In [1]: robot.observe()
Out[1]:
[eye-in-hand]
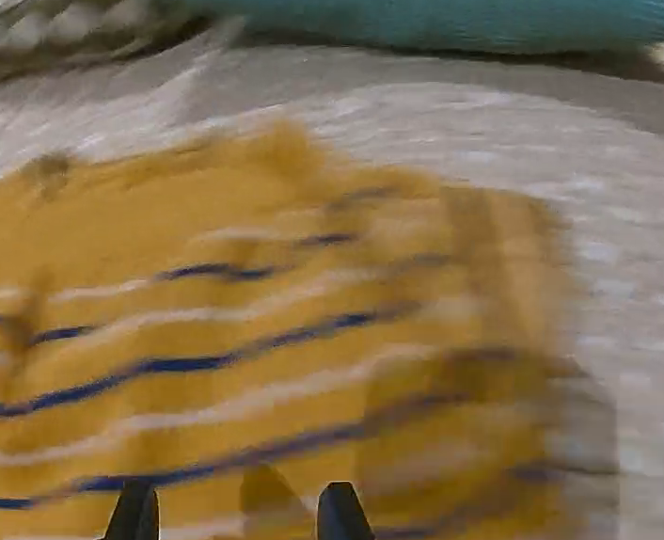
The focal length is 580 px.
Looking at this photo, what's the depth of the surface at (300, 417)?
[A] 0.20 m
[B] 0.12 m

A

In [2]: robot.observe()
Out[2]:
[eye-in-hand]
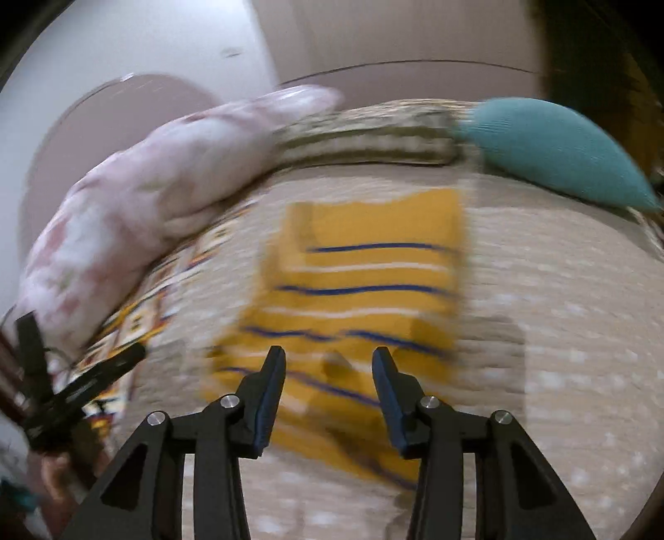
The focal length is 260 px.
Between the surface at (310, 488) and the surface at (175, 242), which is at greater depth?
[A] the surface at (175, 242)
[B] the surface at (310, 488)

A

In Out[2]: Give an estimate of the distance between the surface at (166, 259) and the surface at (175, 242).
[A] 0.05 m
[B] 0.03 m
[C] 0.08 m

A

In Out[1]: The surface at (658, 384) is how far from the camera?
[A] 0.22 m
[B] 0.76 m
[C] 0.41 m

A

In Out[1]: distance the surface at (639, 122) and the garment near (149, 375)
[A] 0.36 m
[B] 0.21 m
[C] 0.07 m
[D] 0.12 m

A

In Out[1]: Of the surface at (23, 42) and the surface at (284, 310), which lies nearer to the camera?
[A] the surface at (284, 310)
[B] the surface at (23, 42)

A

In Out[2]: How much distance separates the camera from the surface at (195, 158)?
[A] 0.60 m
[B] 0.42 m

B

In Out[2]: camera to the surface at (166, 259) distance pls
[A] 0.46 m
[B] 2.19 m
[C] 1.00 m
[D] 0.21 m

A

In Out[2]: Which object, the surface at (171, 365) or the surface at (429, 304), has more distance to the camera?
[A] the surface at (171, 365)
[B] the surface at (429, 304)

A

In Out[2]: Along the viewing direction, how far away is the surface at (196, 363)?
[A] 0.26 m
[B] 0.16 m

A

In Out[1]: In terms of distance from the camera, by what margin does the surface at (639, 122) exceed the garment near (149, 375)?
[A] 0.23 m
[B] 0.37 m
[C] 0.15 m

C

